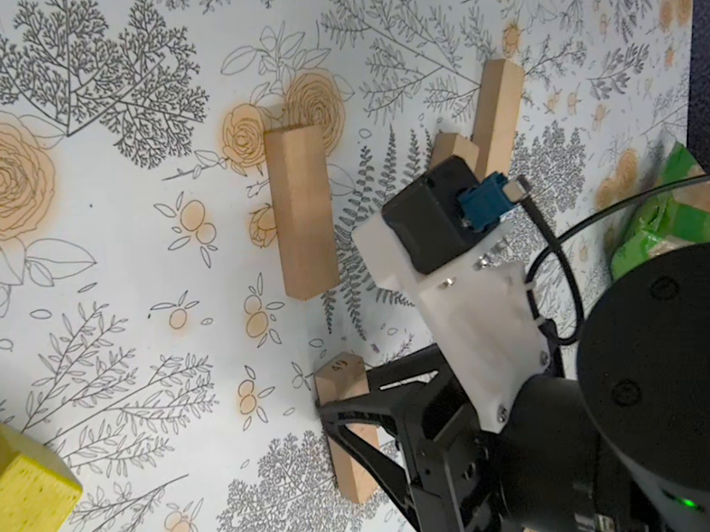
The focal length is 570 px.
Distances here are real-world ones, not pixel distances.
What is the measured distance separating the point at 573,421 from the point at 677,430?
86 millimetres

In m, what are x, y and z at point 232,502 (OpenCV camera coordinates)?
(-0.061, 0.108, 0.275)

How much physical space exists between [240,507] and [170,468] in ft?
0.159

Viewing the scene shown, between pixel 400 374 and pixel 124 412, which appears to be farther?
pixel 400 374

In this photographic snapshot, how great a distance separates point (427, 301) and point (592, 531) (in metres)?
0.095

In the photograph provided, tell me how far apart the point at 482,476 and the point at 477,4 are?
256 mm

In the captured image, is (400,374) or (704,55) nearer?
(400,374)

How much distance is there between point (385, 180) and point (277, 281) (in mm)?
86

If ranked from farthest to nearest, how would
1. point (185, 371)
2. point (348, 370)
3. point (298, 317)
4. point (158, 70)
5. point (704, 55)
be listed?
point (704, 55) → point (348, 370) → point (298, 317) → point (185, 371) → point (158, 70)

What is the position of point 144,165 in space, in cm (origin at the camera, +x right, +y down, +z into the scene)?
(-8.5, -3.8, 22.0)

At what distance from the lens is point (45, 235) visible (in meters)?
0.196

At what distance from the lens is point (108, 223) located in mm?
213

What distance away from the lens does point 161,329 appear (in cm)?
23.5

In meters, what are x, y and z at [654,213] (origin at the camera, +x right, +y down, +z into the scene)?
(0.243, -0.041, 0.518)

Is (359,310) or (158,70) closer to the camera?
(158,70)

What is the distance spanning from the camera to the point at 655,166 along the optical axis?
584 mm

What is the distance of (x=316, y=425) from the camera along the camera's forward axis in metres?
0.309

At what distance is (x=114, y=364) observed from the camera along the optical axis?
222 millimetres

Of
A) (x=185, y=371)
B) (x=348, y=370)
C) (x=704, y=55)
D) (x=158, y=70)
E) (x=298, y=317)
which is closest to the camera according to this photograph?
(x=158, y=70)

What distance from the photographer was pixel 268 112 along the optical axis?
0.851 ft

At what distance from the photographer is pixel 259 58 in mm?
252

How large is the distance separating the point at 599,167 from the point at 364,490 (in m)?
0.323

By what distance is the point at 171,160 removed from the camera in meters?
0.228
